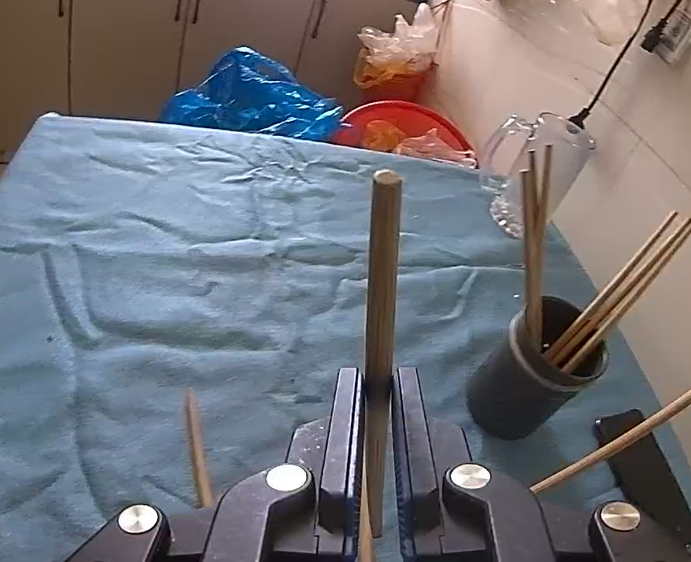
Estimate the distance between the camera and the spot at pixel (601, 345).
[A] 34 cm
[B] 16 cm
[A]
Which is nearer to the camera, would you say: the spot at pixel (557, 494) or the spot at pixel (491, 242)?
[A] the spot at pixel (491, 242)
[B] the spot at pixel (557, 494)
[B]
Distance of the spot at pixel (20, 302) from camera < 10 cm?
[A] Yes
[B] No
[B]
I'd like the distance from the camera to the spot at pixel (76, 292).
[A] 17 cm
[B] 35 cm
[C] 8 cm
[D] 4 cm
[B]
What's the camera's distance to the spot at pixel (614, 509)?
[A] 6 cm
[B] 12 cm
[A]
The spot at pixel (547, 434) closer than 56 cm to the lens?
[A] Yes
[B] No
[A]
